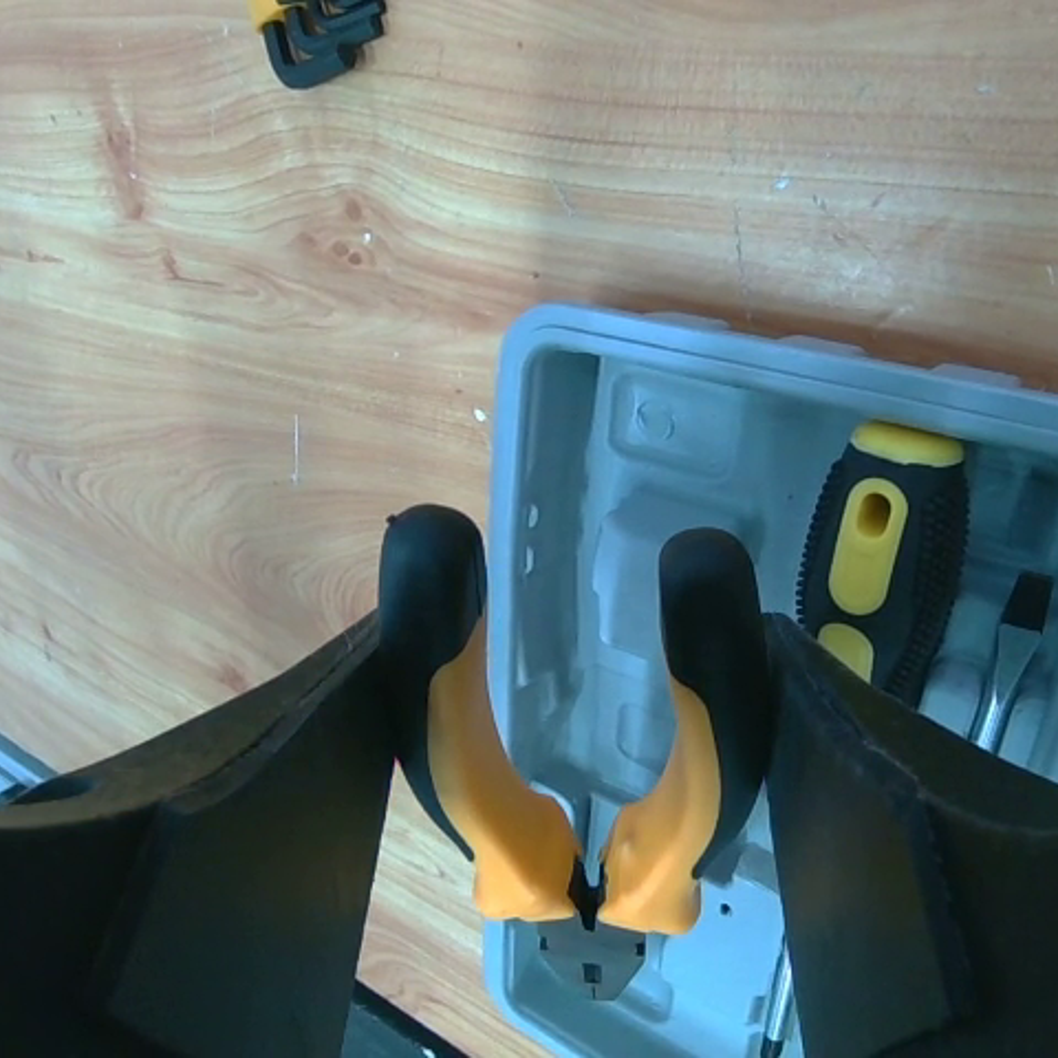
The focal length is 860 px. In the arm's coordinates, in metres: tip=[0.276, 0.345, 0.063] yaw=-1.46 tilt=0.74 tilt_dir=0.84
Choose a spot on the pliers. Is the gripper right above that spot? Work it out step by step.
Pliers: at (510, 827)
Going straight down, the gripper lands at: (582, 635)
Gap right in the picture ≈ 0.001 m
Gap up in the picture ≈ -0.023 m
Picture right, in the arm's axes = (cos(yaw), sin(yaw)) = (cos(-1.46), sin(-1.46)) = (0.111, -0.994)
Picture up, in the arm's axes = (-sin(yaw), cos(yaw)) = (0.994, 0.111)
Move = gap right × picture right + gap up × picture up = 0.001 × (0.111, -0.994) + (-0.023) × (0.994, 0.111) = (-0.023, -0.004) m
New position = tip + move = (0.276, 0.345) + (-0.023, -0.004) = (0.253, 0.341) m
Length of the move = √((-0.023)² + (-0.004)²) = 0.023 m
Lined up (within 0.02 m)? 0.023 ≥ 0.02, so no
